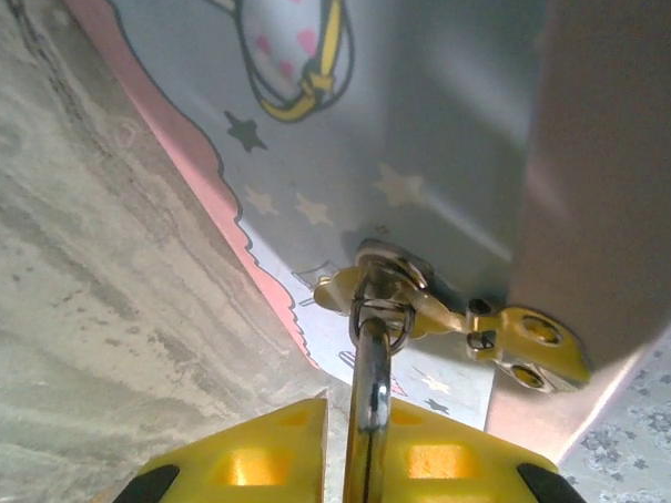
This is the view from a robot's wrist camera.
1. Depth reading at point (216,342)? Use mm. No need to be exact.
around 112 millimetres
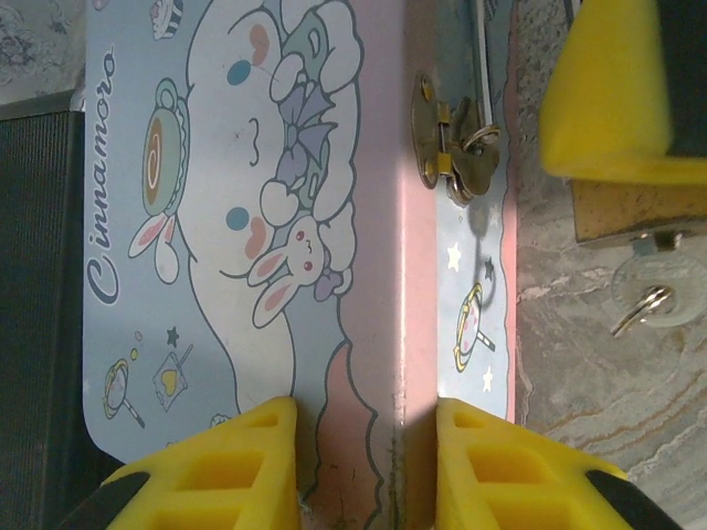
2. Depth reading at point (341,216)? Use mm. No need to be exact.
around 83 millimetres
